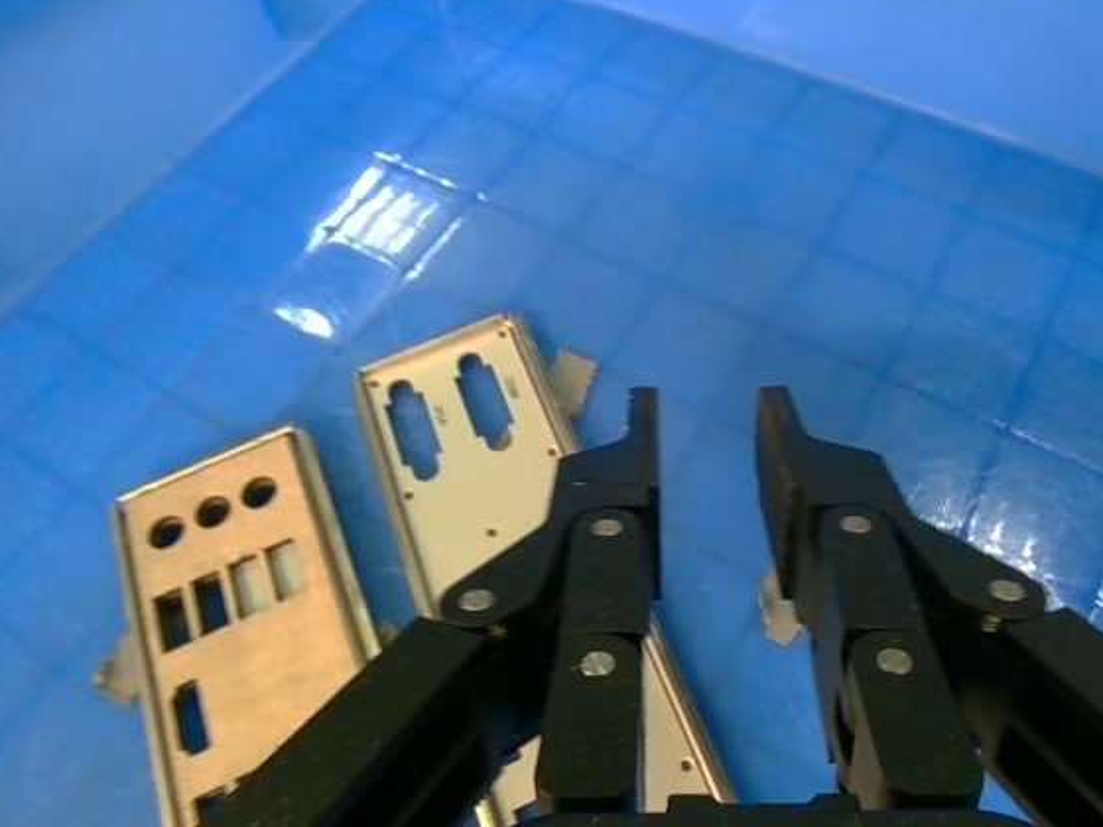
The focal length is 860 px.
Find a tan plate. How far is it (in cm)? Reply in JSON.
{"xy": [247, 603], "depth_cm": 19.1}
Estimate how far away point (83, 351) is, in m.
0.232
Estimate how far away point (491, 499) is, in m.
0.202
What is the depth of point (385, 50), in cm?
29.3
